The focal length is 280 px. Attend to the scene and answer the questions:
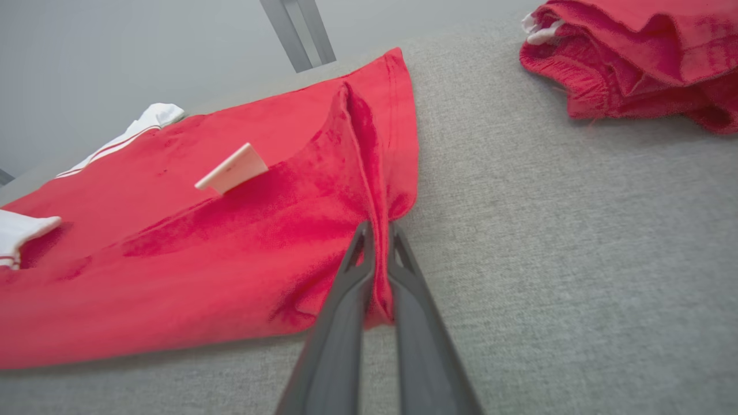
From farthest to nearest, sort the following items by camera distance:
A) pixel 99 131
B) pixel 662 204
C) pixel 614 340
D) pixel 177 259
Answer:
pixel 99 131, pixel 177 259, pixel 662 204, pixel 614 340

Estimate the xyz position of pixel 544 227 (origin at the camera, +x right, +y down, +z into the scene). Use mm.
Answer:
(81, 10, 129)

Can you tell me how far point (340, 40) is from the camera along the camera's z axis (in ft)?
1.878

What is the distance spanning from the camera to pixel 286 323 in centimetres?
12.7

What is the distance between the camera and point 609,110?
14.4 cm

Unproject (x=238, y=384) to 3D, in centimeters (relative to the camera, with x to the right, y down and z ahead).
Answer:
(-5.8, 8.1, 12.6)

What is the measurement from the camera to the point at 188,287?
0.145m

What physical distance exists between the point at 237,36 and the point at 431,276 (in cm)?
64.2

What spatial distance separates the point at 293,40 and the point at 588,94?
57.7 centimetres

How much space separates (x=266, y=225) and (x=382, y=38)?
551 millimetres

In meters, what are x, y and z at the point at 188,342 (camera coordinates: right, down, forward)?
(-0.087, 0.067, 0.136)

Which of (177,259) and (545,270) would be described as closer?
(545,270)

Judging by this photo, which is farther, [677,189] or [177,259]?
[177,259]

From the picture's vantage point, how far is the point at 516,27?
253 millimetres

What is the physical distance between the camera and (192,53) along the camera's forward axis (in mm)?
586

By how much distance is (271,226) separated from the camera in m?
0.152

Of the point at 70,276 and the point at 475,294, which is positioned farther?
the point at 70,276

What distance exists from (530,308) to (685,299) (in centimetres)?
5.5

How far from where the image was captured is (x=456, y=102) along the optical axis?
19.9 cm

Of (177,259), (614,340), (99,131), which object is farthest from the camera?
(99,131)

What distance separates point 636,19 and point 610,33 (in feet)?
0.041

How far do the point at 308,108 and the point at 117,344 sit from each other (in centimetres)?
19.7

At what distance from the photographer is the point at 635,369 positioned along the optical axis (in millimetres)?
93
